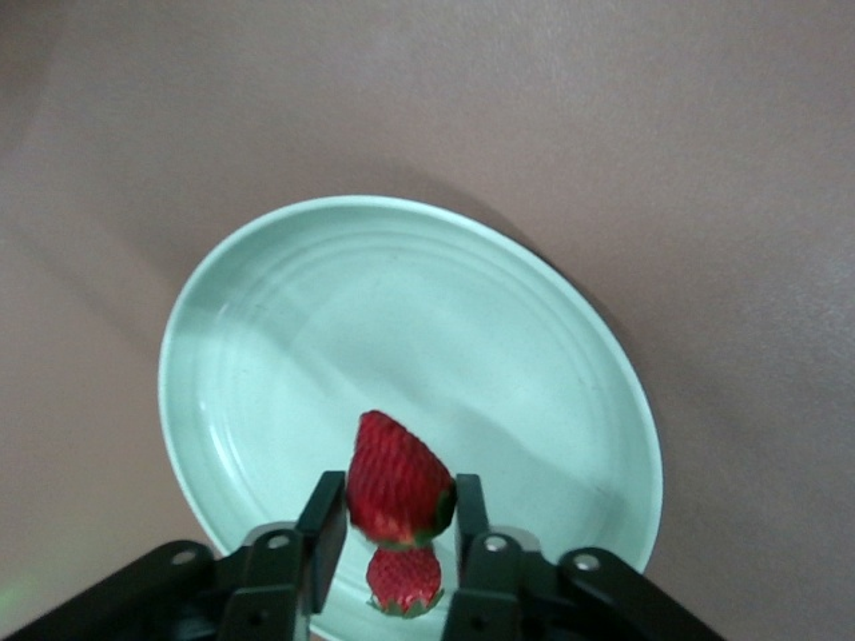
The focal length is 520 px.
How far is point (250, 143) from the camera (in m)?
0.197
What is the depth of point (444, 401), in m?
0.202
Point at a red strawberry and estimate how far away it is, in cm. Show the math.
Location: (402, 497)
Opposite edges: (388, 547), (413, 436)
Span in the image = sqrt((413 - 388)^2 + (547 - 436)^2) = 114 px
True span: about 3.1 cm
Distance from the camera = focal length * true span / span in the image = 520 * 3.1 / 114 = 14.1 cm
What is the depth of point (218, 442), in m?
0.234
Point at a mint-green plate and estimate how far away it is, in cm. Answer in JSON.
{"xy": [345, 306], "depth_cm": 20.3}
